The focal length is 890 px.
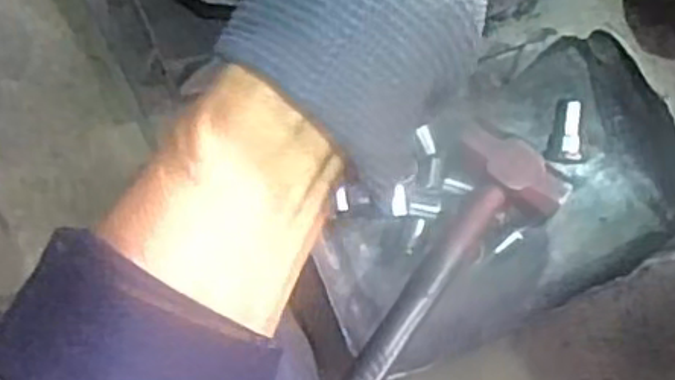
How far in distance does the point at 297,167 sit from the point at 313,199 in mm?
12

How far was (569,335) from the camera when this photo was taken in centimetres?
73.1

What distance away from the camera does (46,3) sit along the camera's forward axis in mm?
795

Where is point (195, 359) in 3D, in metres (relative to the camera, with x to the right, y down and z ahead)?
(-0.037, 0.044, 0.236)

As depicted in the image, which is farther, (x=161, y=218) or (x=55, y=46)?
(x=55, y=46)

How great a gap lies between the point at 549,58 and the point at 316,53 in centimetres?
52.3

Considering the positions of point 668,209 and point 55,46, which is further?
point 55,46

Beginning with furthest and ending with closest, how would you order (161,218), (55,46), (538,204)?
1. (55,46)
2. (538,204)
3. (161,218)

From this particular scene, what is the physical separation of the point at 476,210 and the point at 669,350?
0.206 m

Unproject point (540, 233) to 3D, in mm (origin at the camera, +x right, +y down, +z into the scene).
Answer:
(167, 35, 718)

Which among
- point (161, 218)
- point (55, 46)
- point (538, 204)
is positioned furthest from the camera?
point (55, 46)

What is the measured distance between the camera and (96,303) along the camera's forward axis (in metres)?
0.233

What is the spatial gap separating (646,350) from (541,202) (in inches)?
6.32

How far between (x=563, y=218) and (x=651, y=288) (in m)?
0.095

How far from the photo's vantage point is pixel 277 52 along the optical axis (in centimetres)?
22.4

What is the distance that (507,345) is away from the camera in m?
0.728

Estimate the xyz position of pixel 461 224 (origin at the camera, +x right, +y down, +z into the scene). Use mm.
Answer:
(98, 27, 697)

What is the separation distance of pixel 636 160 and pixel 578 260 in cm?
9.4

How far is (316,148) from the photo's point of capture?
0.241 meters

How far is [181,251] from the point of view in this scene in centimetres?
23.7

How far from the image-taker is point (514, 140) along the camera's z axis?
69.7 centimetres

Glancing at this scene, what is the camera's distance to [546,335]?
2.395 ft
